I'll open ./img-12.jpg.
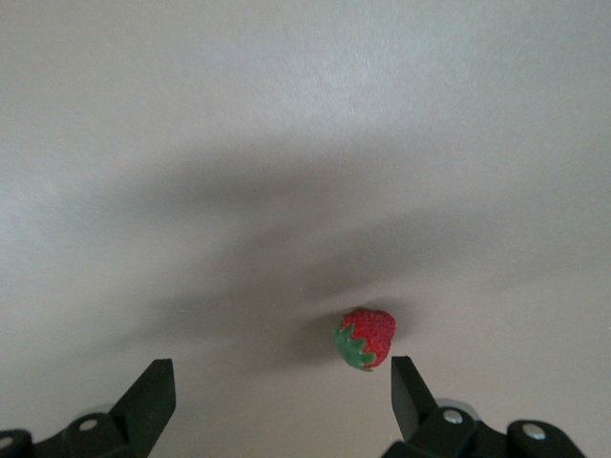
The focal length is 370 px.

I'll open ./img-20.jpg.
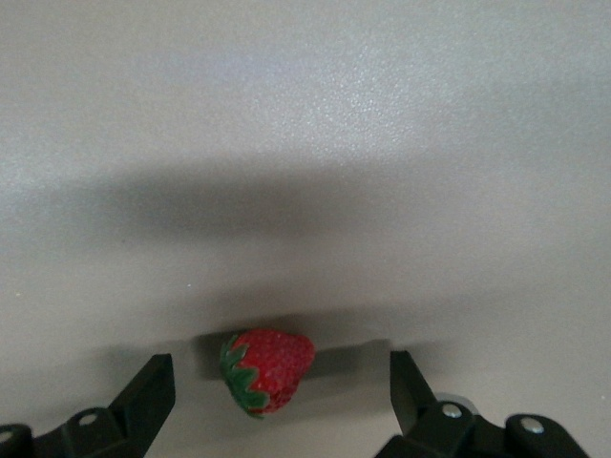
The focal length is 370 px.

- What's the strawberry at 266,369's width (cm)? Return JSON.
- {"value_cm": 3.3}
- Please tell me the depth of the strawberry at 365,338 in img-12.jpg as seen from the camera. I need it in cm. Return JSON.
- {"value_cm": 19.6}
